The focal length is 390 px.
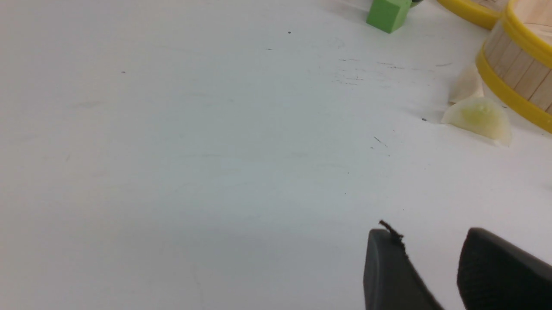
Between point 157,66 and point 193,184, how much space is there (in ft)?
0.465

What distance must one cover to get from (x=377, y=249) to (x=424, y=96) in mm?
328

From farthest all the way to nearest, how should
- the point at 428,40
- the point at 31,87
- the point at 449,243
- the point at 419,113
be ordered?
the point at 428,40 > the point at 419,113 > the point at 31,87 > the point at 449,243

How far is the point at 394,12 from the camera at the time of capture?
0.465m

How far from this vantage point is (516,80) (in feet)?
1.309

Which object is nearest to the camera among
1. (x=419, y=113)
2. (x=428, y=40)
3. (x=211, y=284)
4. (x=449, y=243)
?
(x=211, y=284)

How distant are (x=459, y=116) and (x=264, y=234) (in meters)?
0.227

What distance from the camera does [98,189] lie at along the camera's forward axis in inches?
9.58

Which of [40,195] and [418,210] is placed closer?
[40,195]

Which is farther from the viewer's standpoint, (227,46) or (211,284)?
(227,46)

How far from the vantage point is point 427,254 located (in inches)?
9.87

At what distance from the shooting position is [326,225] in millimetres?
253

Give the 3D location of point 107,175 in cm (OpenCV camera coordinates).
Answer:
(-11.1, 1.0, 25.3)

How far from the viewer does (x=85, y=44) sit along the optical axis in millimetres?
354

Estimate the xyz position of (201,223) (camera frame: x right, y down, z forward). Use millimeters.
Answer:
(-47, 39, 238)

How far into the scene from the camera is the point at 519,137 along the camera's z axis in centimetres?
36.7

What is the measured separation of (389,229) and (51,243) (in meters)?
0.198

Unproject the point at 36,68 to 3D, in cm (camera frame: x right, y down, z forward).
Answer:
(-19.7, -7.5, 31.9)

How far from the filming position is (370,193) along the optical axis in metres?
0.281

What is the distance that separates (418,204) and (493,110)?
13.6 centimetres

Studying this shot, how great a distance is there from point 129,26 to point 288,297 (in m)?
0.313

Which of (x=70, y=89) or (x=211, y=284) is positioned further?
(x=70, y=89)

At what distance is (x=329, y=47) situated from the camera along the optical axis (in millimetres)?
431
